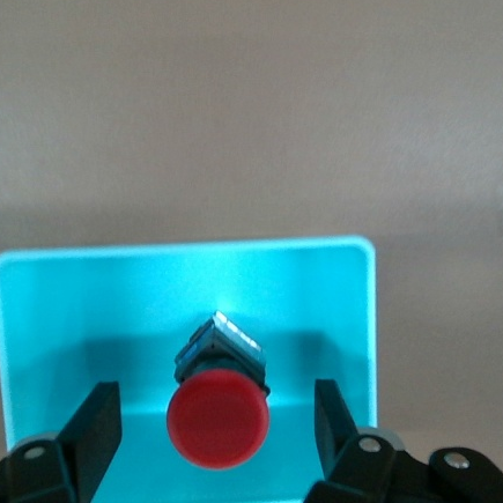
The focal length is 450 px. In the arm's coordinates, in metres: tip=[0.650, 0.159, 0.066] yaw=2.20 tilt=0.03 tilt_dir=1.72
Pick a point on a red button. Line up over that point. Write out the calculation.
Red button: at (216, 415)
Spot straight below the gripper: (218, 399)
Gap right in the image ≈ -0.001 m
Gap up in the image ≈ -0.004 m
Image right, in the arm's axes = (cos(yaw), sin(yaw)) = (cos(2.20), sin(2.20)) = (-0.589, 0.808)
Image up, in the arm's axes = (-sin(yaw), cos(yaw)) = (-0.808, -0.589)
Move = gap right × image right + gap up × image up = -0.001 × (-0.589, 0.808) + (-0.004) × (-0.808, -0.589) = (0.004, 0.002) m
New position = tip + move = (0.650, 0.159) + (0.004, 0.002) = (0.654, 0.161) m
Length of the move = √(0.004² + 0.002²) = 0.004 m
Already lined up (within 0.02 m)? 0.004 < 0.02, so yes
